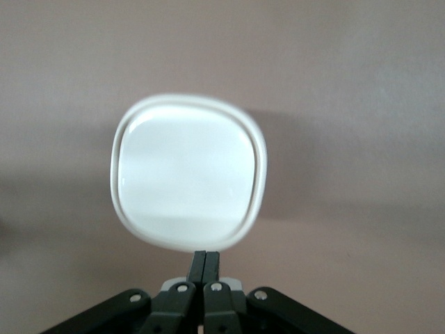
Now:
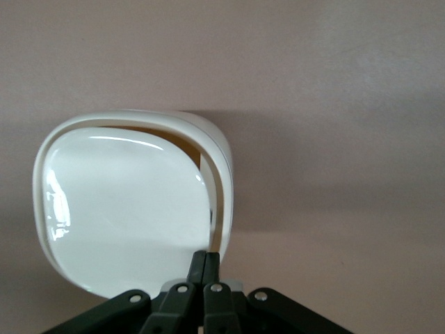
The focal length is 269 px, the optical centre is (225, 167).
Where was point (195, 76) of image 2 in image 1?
[233, 77]
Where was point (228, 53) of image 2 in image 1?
[264, 60]
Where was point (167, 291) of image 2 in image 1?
on the gripper
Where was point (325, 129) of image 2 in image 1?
[342, 131]
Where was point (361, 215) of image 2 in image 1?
[368, 212]
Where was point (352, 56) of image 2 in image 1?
[370, 71]
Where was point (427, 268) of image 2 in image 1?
[427, 268]
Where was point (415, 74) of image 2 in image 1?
[425, 90]
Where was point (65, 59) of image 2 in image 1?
[127, 55]
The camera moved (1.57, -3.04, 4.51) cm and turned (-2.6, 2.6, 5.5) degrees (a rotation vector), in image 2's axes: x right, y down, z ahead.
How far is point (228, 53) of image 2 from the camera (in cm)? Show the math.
Match in image 1: (264, 60)
Lens distortion: small
With the camera's turn undone = (264, 60) rotated by (2.6, -2.6, -5.5) degrees = (241, 43)
Parallax in x = 241 − 228 = 13 px
Pixels from centre = 241 − 225 = 16 px
Depth = (focal length × move right − pixels from centre × move ahead) ÷ parallax = (269 × 1.57 − 16 × 4.51) ÷ 13 = (422.33 − 72.16) ÷ 13 = 350.17 ÷ 13 = 26.9 cm
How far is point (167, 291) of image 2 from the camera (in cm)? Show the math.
Match in image 1: it moves with the camera, so can't triangulate
Estimated depth ≈ 10.7 cm
